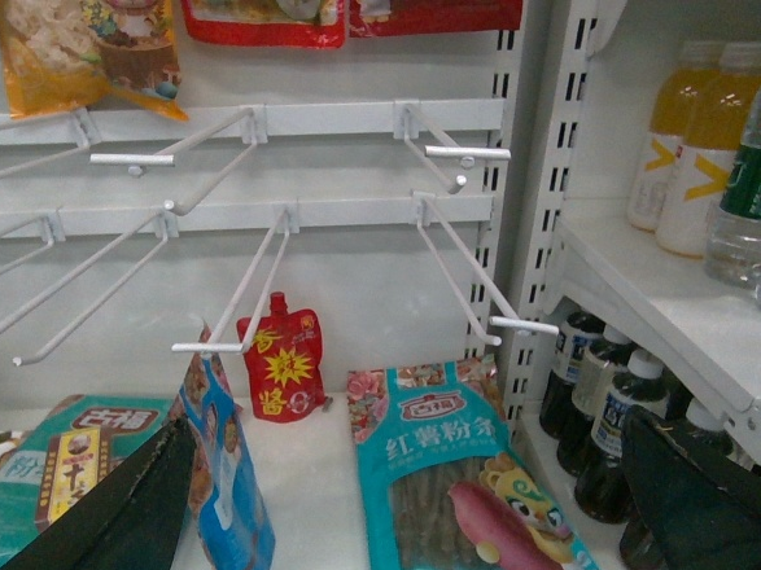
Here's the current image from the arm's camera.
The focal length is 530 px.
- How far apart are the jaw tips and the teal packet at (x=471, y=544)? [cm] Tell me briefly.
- approx 40.7cm
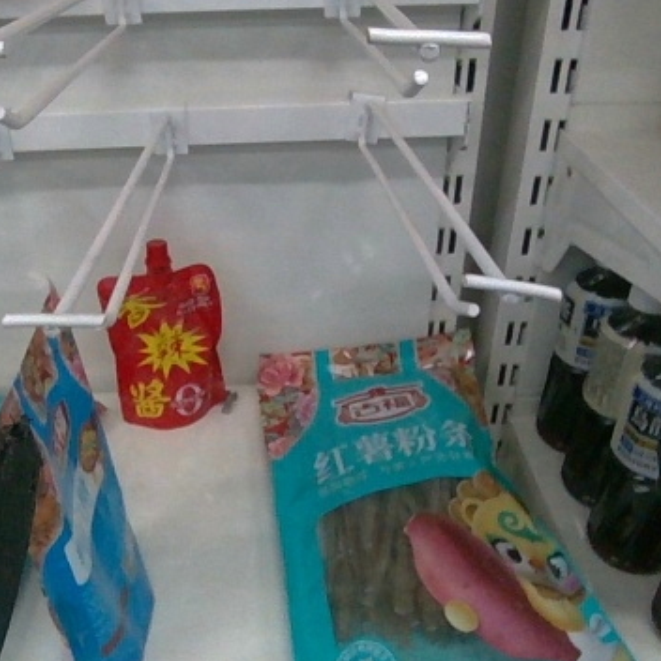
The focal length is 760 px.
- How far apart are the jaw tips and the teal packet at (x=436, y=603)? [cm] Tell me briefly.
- approx 40.7cm
